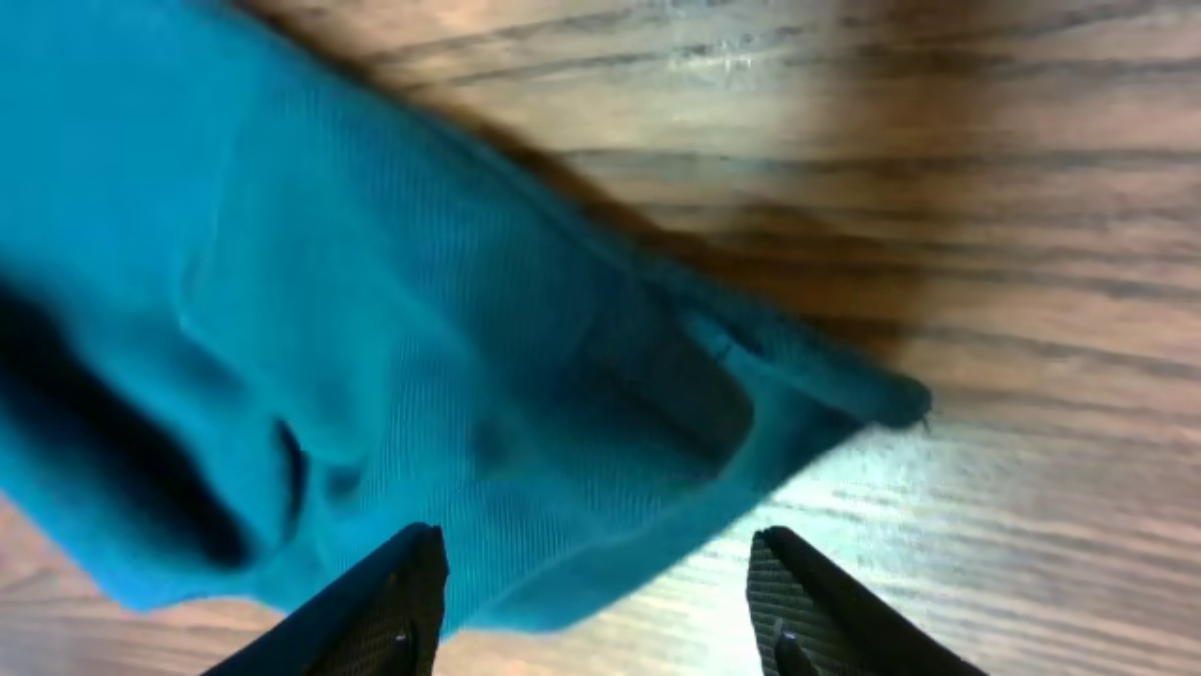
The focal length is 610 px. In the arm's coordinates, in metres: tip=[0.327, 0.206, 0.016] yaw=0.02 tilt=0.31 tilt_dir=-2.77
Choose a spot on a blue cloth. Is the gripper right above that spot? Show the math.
Blue cloth: pixel (340, 346)
Spot straight below the gripper: (612, 509)
Offset right in the picture ≈ -0.053 m
Offset up in the picture ≈ 0.020 m
Picture right, in the arm's axes = (cos(yaw), sin(yaw)) = (cos(0.02), sin(0.02)) = (1.000, 0.020)
Picture up, in the arm's axes = (-sin(yaw), cos(yaw)) = (-0.020, 1.000)
Move = offset right · picture right + offset up · picture up = -0.053 · (1.000, 0.020) + 0.020 · (-0.020, 1.000) = (-0.053, 0.019) m
Goal = tip + move = (0.327, 0.206) + (-0.053, 0.019) = (0.274, 0.225) m
Distance to move = √((-0.053)² + 0.019²) = 0.056 m
Lined up (within 0.02 m)? 0.056 ≥ 0.02, so no
